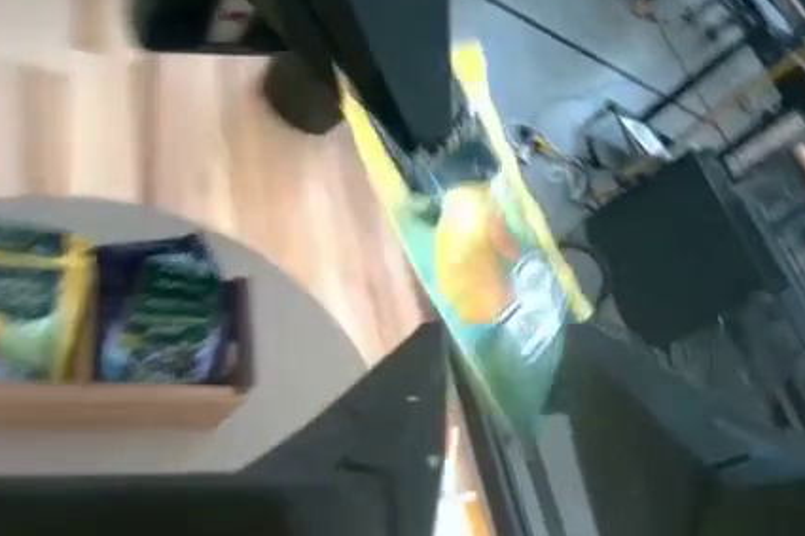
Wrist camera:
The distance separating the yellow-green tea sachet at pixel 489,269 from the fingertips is 2 cm.
